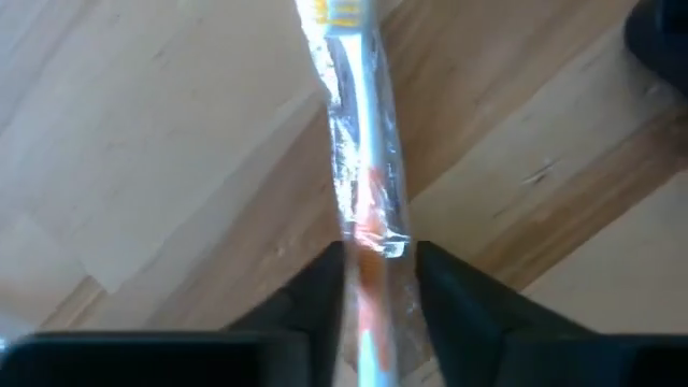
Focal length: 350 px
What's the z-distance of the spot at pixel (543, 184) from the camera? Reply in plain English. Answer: Measured from the camera, the spot at pixel (543, 184) is 94 mm away.
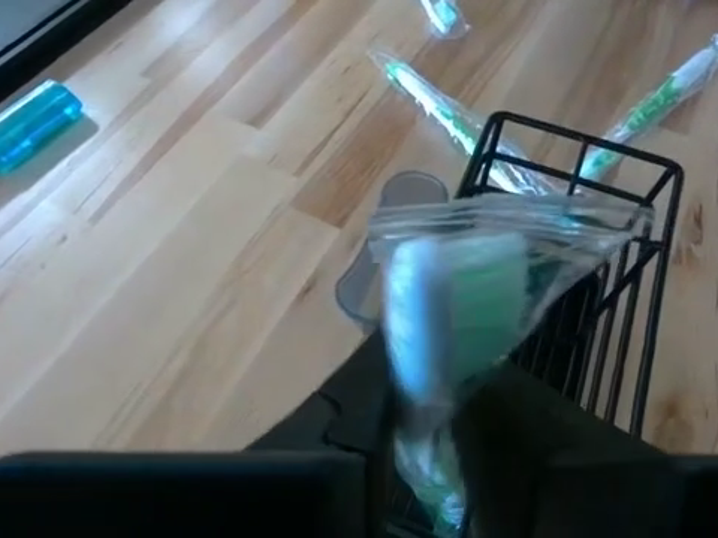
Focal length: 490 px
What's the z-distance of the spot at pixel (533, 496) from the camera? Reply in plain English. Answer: Measured from the camera, the spot at pixel (533, 496) is 60 mm away.
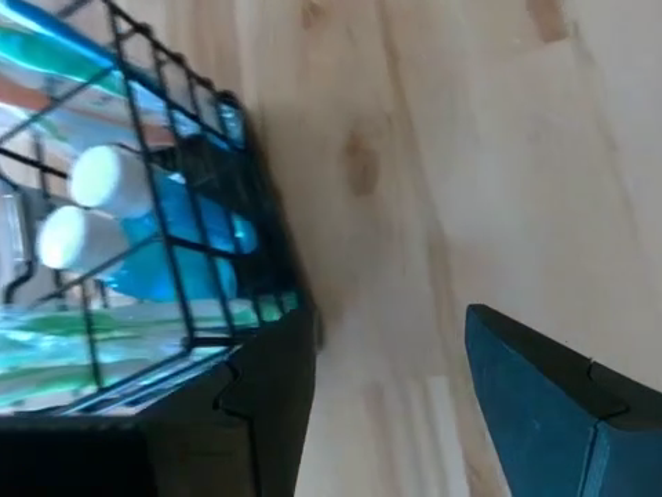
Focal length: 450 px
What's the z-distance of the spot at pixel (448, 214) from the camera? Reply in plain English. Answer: Measured from the camera, the spot at pixel (448, 214) is 213 mm away.
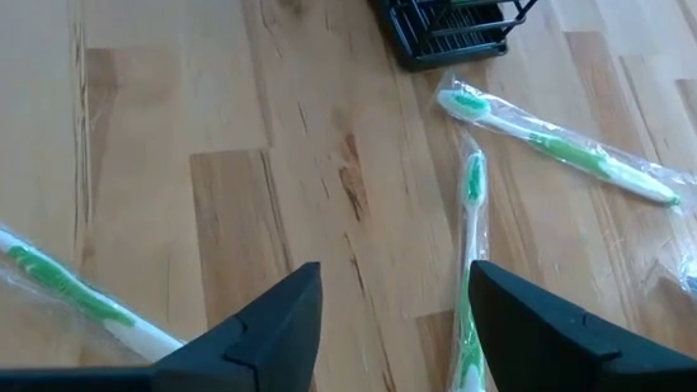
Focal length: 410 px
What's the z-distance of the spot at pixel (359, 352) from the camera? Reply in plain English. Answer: Measured from the camera, the spot at pixel (359, 352) is 199 mm away.
